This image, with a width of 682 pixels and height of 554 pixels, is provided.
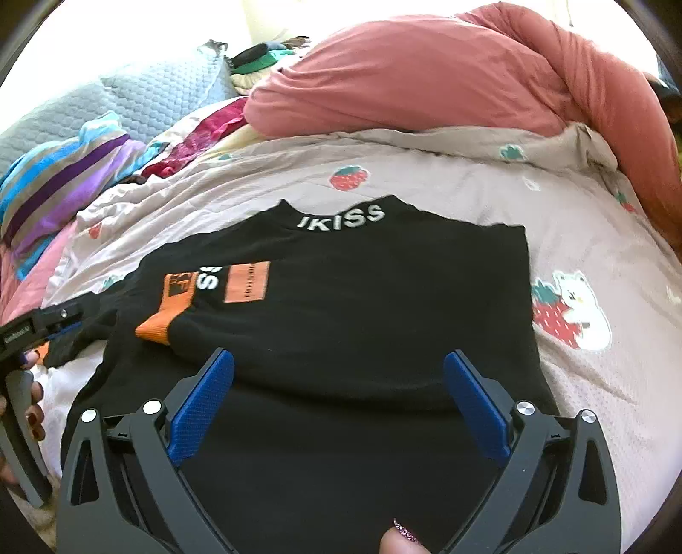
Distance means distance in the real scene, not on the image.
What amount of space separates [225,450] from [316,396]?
0.07 metres

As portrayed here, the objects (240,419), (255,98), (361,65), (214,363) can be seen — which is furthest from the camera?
(255,98)

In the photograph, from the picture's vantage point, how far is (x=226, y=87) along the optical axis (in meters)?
1.30

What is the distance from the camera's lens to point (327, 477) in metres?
0.12

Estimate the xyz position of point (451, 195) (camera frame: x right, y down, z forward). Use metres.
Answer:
(0.140, -0.105, 0.294)

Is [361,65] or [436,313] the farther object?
[361,65]

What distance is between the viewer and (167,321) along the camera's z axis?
0.637ft

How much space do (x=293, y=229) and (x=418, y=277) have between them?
0.15 metres

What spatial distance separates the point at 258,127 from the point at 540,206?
23.51 inches

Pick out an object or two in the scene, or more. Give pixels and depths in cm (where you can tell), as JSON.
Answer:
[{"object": "painted nail", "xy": [404, 532]}, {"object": "pink duvet", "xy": [426, 77], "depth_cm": 31.0}, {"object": "black sweatshirt", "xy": [362, 307], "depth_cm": 20.0}, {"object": "pale quilt", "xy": [554, 222], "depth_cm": 23.1}]

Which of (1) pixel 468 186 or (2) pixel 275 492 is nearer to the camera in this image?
(2) pixel 275 492

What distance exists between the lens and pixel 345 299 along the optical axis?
0.21 metres

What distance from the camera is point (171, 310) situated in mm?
217

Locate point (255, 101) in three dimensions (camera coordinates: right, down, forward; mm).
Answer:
(-205, -440, 511)

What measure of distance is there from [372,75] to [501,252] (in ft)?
1.19

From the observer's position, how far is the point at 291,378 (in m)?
0.16

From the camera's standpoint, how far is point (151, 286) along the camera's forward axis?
9.88 inches

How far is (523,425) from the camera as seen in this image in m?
0.06
